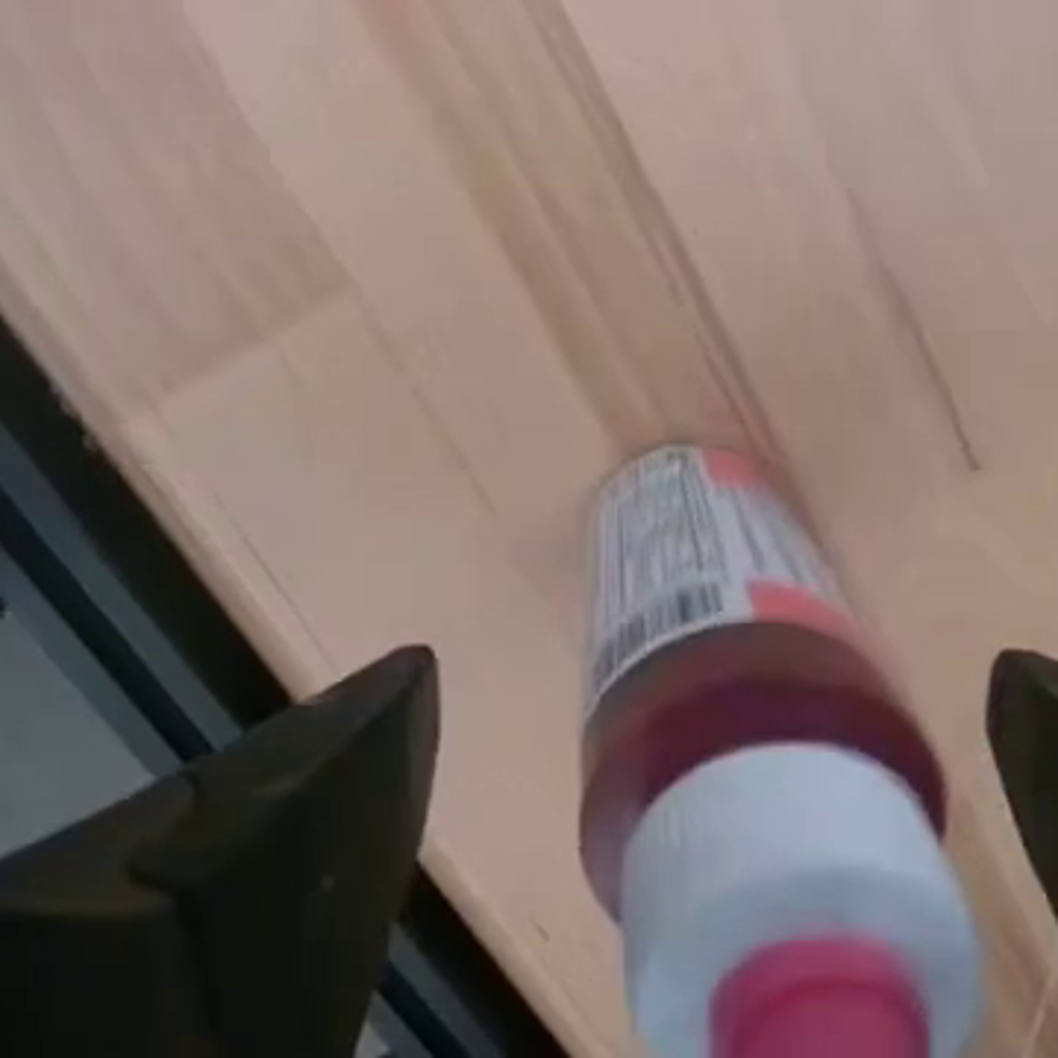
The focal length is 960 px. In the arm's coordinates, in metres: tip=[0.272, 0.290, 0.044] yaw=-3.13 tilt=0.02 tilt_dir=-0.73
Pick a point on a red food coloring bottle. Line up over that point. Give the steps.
Red food coloring bottle: pixel (742, 721)
Going straight down, the gripper lands at: (740, 693)
Gap right in the image ≈ -0.001 m
Gap up in the image ≈ 0.006 m, ignoring height (the point only appears below the landing spot because of the viewpoint)
Image right, in the arm's axes = (cos(yaw), sin(yaw)) = (cos(-3.13), sin(-3.13)) = (-1.000, -0.012)
Image up, in the arm's axes = (-sin(yaw), cos(yaw)) = (0.012, -1.000)
Move = gap right · image right + gap up · image up = -0.001 · (-1.000, -0.012) + 0.006 · (0.012, -1.000) = (0.001, -0.006) m
New position = tip + move = (0.272, 0.290) + (0.001, -0.006) = (0.273, 0.284) m
Length of the move = √(0.001² + (-0.006)²) = 0.006 m
Lined up already (within 0.02 m)? 0.006 < 0.02, so yes
